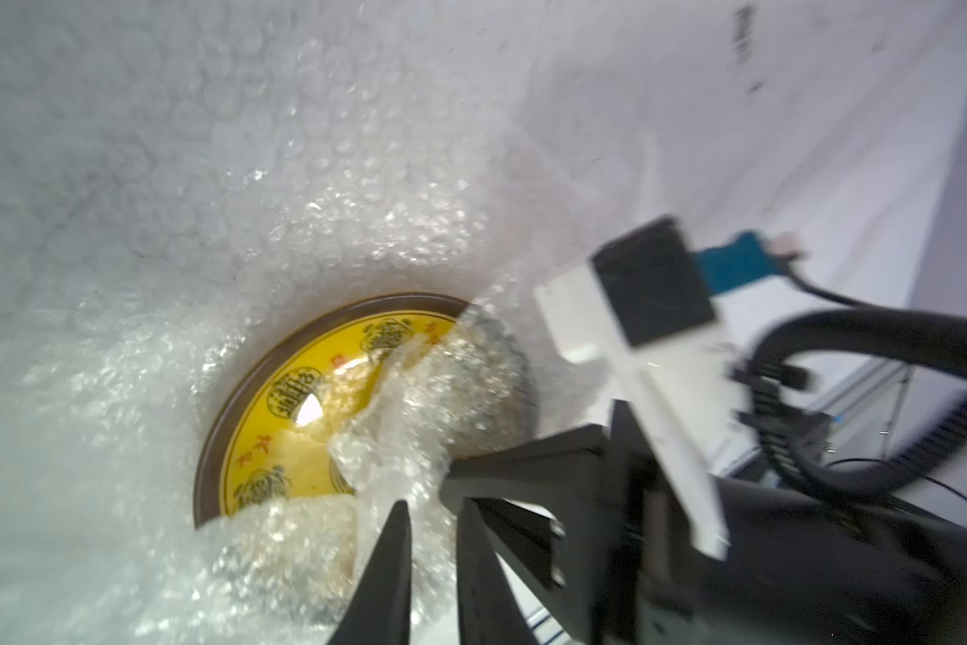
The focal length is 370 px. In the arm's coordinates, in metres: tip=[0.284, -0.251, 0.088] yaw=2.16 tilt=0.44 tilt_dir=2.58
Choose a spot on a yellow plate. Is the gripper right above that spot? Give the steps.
Yellow plate: at (304, 390)
Going straight down, the gripper lands at: (379, 395)
Gap right in the picture ~ -0.029 m
Gap up in the picture ~ 0.009 m
Picture right, in the arm's axes = (cos(yaw), sin(yaw)) = (cos(2.16), sin(2.16)) = (-0.556, 0.831)
Picture up, in the arm's axes = (-sin(yaw), cos(yaw)) = (-0.831, -0.556)
Move = gap right * picture right + gap up * picture up = -0.029 * (-0.556, 0.831) + 0.009 * (-0.831, -0.556) = (0.009, -0.029) m
Target = tip + move = (0.284, -0.251) + (0.009, -0.029) = (0.293, -0.280) m
Length of the move = sqrt(0.009**2 + (-0.029)**2) = 0.030 m
Lined up (within 0.02 m)? 0.030 >= 0.02, so no
